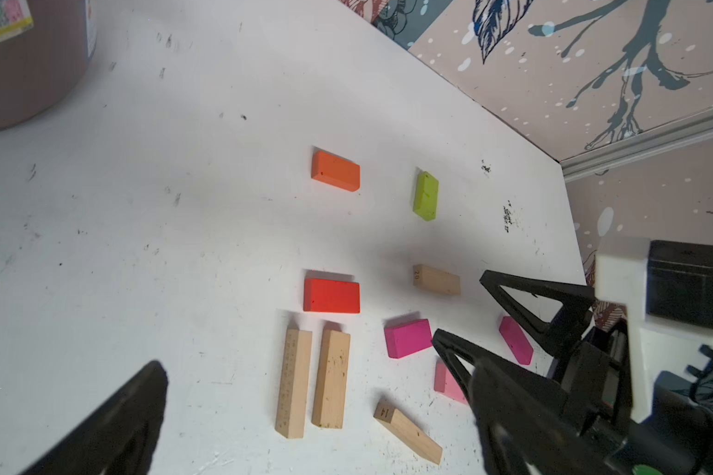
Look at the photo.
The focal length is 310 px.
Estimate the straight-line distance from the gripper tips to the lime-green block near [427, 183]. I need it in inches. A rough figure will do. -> Approx. 15 in.
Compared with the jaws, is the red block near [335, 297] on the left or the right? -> Right.
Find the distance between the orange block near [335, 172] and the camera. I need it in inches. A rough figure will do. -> Approx. 14 in.
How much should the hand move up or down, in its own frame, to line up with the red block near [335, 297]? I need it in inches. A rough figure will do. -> 5 in down.
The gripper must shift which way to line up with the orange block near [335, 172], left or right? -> Right.
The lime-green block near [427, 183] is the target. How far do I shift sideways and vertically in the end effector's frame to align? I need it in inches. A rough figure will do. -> 6 in to the right, then 4 in down.
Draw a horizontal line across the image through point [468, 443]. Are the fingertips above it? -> Yes.
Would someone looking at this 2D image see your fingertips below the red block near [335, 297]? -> Yes.
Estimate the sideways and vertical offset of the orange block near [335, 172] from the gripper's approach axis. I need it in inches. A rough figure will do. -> 1 in to the right, then 2 in down.
